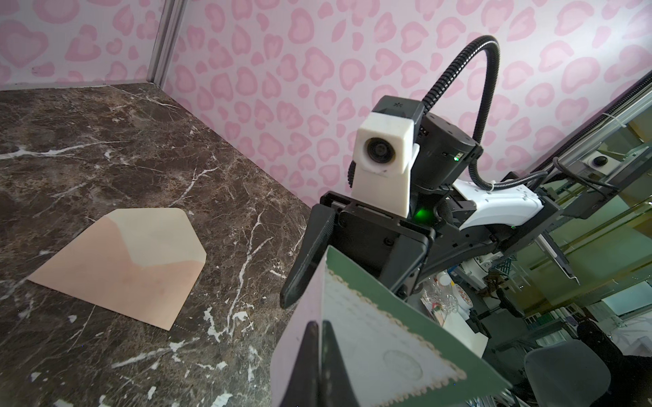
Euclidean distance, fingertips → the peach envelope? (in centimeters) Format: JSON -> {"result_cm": 36.3}
